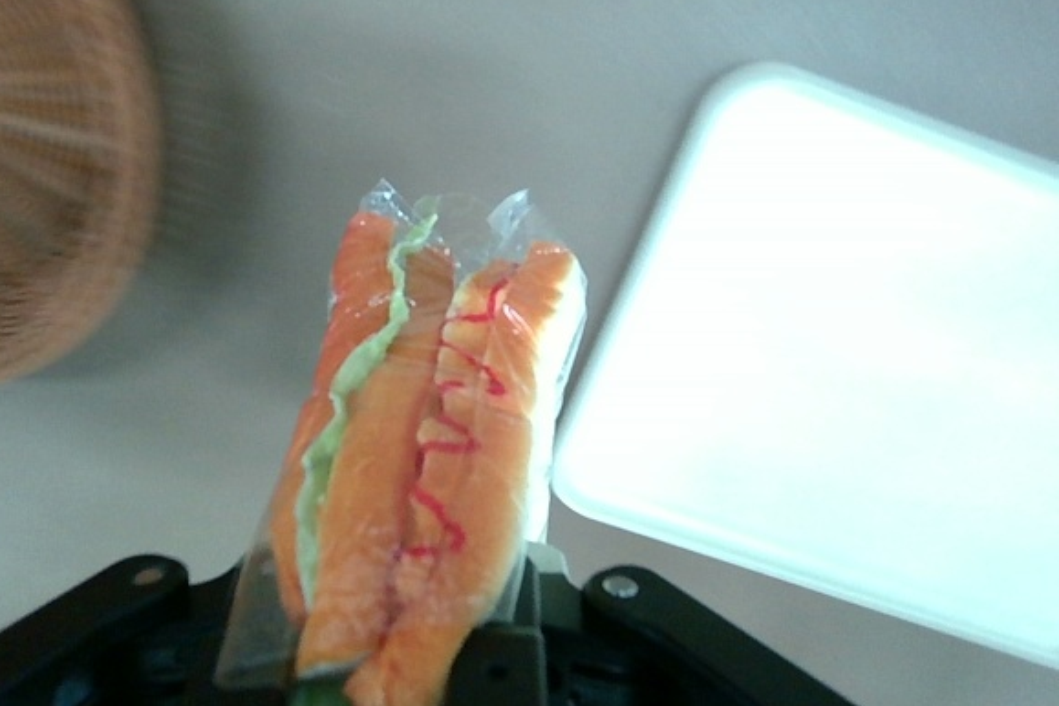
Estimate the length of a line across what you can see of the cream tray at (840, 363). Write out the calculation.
True size ≈ 27.0 cm
Opposite edges: (799, 583), (945, 129)
Size in pixels = sqrt((945 - 799)^2 + (583 - 129)^2) = 477 px
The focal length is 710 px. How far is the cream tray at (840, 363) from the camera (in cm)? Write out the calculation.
Depth = focal length * true size / size in pixels = 710 * 27.0 / 477 = 40.2 cm
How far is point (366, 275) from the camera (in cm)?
13.0
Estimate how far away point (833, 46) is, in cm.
33.1
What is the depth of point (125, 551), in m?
0.461
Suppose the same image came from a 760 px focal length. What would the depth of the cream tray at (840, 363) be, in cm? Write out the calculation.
Depth = focal length * true size / size in pixels = 760 * 27.0 / 477 = 43.0 cm
